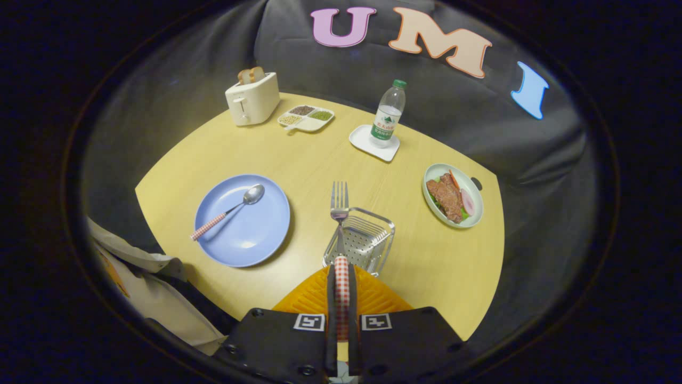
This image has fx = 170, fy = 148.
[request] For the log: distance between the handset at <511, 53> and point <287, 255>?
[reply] The camera can't see the handset from here.
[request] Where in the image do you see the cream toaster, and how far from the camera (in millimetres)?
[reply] <252, 98>, 372 millimeters
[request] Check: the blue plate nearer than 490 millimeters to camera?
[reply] Yes.
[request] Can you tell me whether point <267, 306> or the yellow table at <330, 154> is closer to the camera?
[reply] Point <267, 306> is closer.
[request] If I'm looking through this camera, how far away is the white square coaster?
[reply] Estimated at 461 millimeters.
